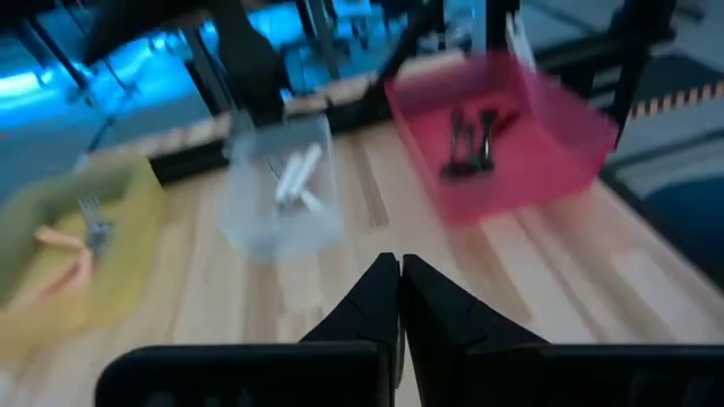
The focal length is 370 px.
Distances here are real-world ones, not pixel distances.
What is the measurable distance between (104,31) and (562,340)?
0.35 metres

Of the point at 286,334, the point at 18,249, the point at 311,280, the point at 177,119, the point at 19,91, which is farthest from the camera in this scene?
the point at 19,91

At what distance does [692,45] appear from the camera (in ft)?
6.82

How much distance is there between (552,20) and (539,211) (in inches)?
114.43

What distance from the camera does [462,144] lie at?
19.22 inches

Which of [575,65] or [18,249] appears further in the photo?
[575,65]

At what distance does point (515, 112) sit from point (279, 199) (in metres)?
0.34

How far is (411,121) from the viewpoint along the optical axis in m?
0.56

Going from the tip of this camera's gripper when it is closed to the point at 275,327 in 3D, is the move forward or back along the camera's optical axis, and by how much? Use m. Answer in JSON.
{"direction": "forward", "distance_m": 0.238}

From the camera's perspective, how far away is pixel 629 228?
13.62 inches

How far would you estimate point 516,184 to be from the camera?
358 mm

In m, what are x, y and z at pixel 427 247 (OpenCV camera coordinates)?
(0.063, 0.041, 0.380)

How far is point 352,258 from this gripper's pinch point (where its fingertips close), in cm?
28.4

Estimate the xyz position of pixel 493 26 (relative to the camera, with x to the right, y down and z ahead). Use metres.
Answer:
(0.180, -0.255, 0.513)

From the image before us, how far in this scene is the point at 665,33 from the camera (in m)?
0.55

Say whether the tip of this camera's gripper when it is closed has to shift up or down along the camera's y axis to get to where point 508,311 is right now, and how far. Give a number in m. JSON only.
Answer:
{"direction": "down", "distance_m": 0.070}

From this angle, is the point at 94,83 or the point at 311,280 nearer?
the point at 311,280

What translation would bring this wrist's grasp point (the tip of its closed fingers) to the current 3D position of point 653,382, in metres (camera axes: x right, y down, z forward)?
(0.018, -0.002, -0.074)

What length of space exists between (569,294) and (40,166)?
346.4 cm

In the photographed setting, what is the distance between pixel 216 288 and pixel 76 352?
15.1 centimetres

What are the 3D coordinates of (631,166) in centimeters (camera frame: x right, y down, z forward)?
(115.4, -17.5, 157.5)

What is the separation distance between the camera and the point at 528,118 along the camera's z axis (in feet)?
1.63

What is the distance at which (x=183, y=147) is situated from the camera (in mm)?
613

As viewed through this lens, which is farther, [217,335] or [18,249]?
[18,249]

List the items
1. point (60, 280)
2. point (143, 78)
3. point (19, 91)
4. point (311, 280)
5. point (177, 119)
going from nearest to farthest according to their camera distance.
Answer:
1. point (311, 280)
2. point (60, 280)
3. point (177, 119)
4. point (143, 78)
5. point (19, 91)

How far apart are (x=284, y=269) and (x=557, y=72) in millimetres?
509

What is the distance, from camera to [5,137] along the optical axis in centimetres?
316.9
